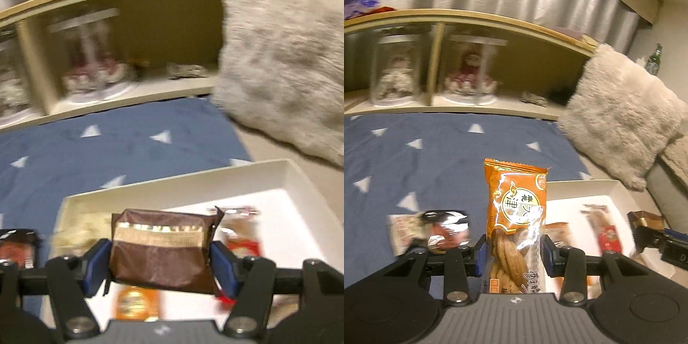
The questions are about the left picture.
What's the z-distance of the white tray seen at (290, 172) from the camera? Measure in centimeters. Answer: 36.8
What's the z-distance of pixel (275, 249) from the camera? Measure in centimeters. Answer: 31.0
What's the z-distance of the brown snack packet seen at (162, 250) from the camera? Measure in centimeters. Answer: 12.8
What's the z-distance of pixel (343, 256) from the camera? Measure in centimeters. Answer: 25.4
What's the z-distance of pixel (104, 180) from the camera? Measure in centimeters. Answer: 43.5
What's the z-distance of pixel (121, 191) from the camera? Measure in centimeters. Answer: 35.8
